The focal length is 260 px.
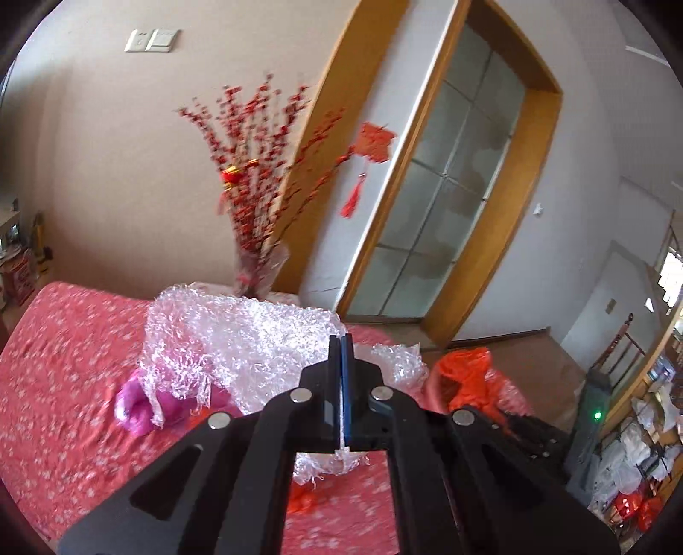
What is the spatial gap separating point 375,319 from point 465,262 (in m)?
0.76

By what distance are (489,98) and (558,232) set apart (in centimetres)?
134.1

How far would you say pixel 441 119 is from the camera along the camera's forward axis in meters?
1.16

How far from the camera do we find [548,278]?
6.639ft

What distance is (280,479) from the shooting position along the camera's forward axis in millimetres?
46

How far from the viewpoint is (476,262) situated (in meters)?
1.61

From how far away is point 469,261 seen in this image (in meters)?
1.66

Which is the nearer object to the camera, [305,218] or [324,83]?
[324,83]

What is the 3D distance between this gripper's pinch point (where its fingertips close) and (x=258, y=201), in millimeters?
488

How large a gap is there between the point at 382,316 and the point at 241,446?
1827 millimetres

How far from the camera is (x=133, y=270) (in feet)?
2.51

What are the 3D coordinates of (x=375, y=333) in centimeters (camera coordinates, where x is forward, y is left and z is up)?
(52.3, -7.2, -11.1)

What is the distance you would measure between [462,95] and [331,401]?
164.4cm

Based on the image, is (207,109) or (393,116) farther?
(393,116)

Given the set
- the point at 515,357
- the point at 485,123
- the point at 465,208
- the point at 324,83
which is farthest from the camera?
the point at 515,357

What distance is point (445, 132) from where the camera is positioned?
3.976 ft

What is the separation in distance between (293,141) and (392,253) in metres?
0.98

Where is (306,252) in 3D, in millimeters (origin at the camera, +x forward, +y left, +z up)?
(976, 123, 98)

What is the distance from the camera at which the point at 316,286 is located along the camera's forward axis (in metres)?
1.11

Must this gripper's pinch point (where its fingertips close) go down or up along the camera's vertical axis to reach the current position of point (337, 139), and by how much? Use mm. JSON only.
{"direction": "up", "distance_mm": 495}

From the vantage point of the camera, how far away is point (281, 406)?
7.1 centimetres

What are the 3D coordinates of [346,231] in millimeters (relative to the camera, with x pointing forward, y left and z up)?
(1011, -27, 187)

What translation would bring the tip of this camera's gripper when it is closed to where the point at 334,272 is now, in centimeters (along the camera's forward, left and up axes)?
(96.8, 1.9, 6.4)

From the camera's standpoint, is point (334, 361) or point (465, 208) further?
point (465, 208)

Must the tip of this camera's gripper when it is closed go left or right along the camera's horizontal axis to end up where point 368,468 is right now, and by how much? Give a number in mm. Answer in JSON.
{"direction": "right", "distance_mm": 36}

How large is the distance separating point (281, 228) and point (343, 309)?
0.50 metres

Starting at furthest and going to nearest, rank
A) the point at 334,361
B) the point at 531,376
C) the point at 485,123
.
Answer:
the point at 531,376 > the point at 485,123 > the point at 334,361
